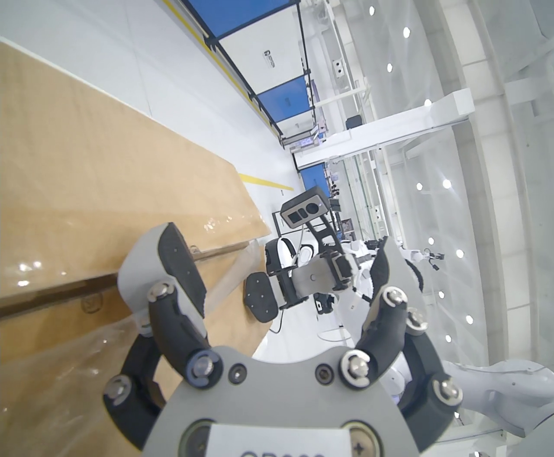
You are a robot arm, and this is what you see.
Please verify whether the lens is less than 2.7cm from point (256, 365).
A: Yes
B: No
B
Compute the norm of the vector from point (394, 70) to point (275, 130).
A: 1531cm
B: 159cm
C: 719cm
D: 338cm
D
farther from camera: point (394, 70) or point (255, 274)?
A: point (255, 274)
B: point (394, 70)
B
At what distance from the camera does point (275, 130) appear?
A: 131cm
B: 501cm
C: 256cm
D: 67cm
B
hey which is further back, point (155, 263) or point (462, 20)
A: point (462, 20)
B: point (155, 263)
A
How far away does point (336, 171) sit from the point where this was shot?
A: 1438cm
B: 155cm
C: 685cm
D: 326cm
C
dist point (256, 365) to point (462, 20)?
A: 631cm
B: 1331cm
A
